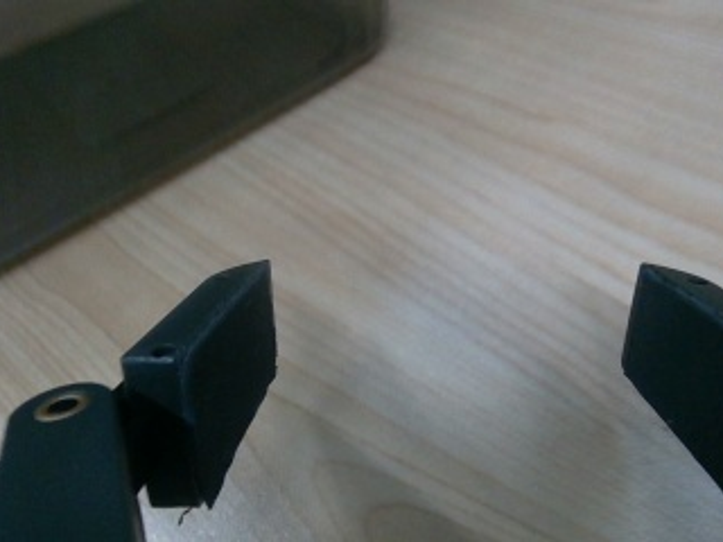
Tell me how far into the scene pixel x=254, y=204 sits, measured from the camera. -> It's about 157 mm away.
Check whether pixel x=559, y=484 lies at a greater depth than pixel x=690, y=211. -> No
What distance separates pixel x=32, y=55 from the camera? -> Somewhere near 127 mm.
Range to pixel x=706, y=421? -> Estimated at 70 mm.
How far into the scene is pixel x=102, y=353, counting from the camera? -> Approximately 133 mm.
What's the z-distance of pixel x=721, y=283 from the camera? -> Around 119 mm.
